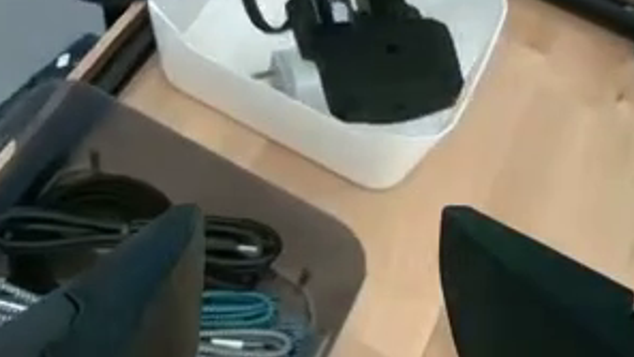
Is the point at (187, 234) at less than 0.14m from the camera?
yep
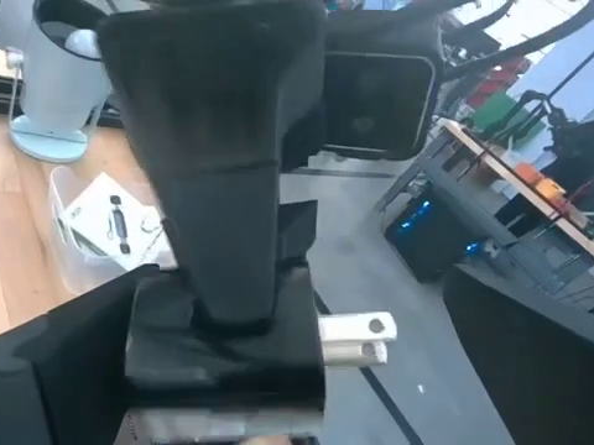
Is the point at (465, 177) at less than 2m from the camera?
nope
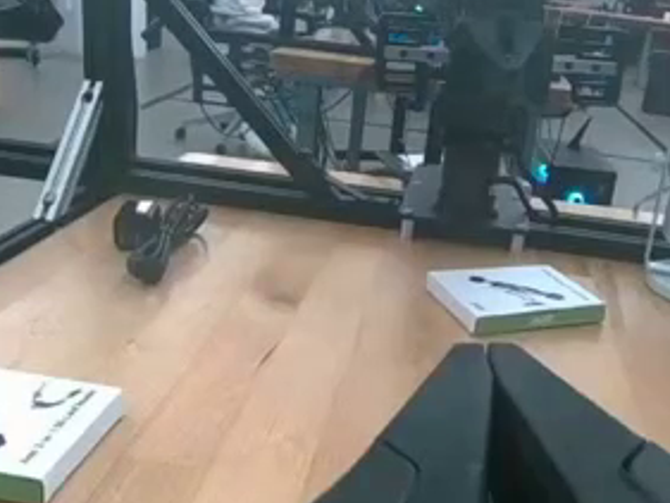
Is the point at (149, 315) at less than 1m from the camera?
yep
